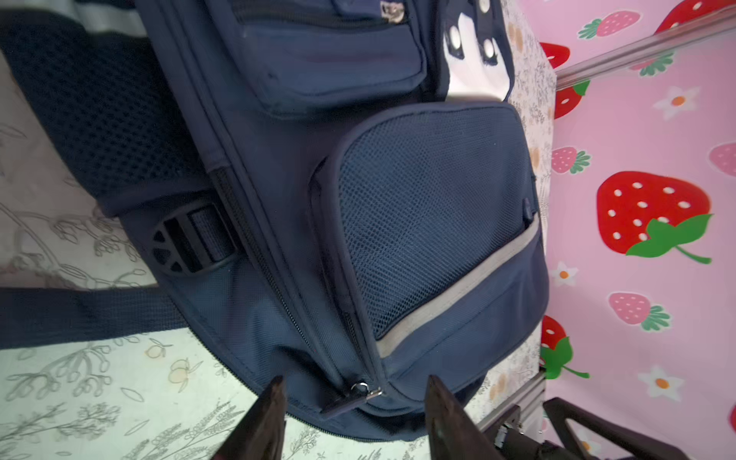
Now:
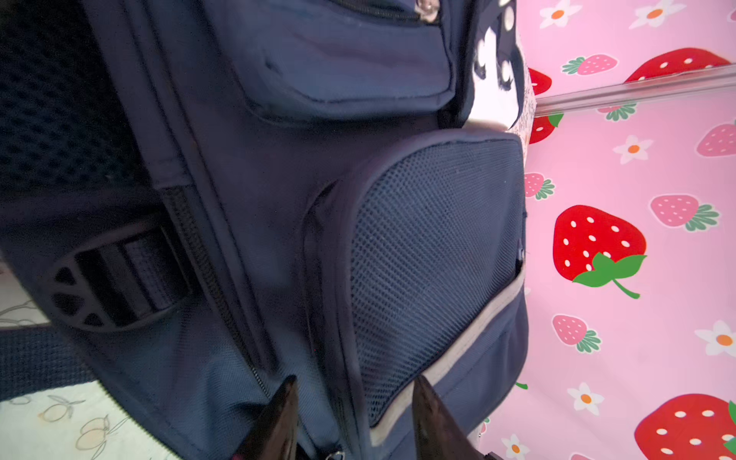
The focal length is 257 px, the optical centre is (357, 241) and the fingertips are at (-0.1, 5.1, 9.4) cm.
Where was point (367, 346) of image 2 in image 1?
[366, 277]
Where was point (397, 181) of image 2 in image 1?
[371, 142]
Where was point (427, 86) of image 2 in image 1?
[400, 71]
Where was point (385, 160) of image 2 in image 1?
[359, 127]
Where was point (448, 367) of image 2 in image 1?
[450, 303]
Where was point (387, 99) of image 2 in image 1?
[364, 86]
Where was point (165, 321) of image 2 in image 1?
[221, 272]
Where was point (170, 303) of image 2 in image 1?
[223, 256]
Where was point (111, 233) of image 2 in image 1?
[183, 207]
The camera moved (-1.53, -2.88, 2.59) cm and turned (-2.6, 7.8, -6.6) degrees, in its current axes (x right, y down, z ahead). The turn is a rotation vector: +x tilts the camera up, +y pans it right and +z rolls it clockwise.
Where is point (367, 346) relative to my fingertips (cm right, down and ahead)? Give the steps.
Same point in image 1: (366, 277)
Lens distortion: small
Without the rotation = (366, 277) rotated by (2.6, -7.8, 6.6) degrees = (327, 264)
Disparity in y = 264 - 346 = -82 px
Pixels from centre = 264 - 241 = 23 px
Depth = (focal length * move down - pixels from centre * move ahead) / disparity = (257 * (-2.88) - 23 * 2.59) / (-82) = (-740.16 - 59.57) / (-82) = -799.73 / (-82) = 9.8 cm
Right of the camera: about 0.4 cm
Down from the camera: about 3.7 cm
From the fingertips = (right, down, depth) - fingertips = (0.4, 3.7, 9.8) - (-0.1, 5.1, 9.4) = (0.5, -1.4, 0.4) cm
If I closed now, would that point be between the fingertips? maybe
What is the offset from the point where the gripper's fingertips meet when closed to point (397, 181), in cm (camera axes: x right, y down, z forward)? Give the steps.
Same point in image 1: (371, 142)
Lens distortion: small
Without the rotation = (371, 142) rotated by (2.6, -7.8, 6.6) degrees = (348, 129)
Disparity in y = 129 - 181 = -52 px
Pixels from centre = 129 - 241 = -112 px
Depth = (focal length * move down - pixels from centre * move ahead) / disparity = (257 * (-2.88) - (-112) * 2.59) / (-52) = (-740.16 - (-290.08)) / (-52) = -450.08 / (-52) = 8.7 cm
Right of the camera = (x - centre x) * depth / focal length = (397 - 357) * 8.7 / 257 = 1.4 cm
Down from the camera = (y - centre y) * depth / focal length = (181 - 241) * 8.7 / 257 = -2.0 cm
From the fingertips = (right, down, depth) - fingertips = (1.4, -2.0, 8.7) - (-0.1, 5.1, 9.4) = (1.5, -7.1, -0.7) cm
If I closed now, would that point be between the fingertips? no
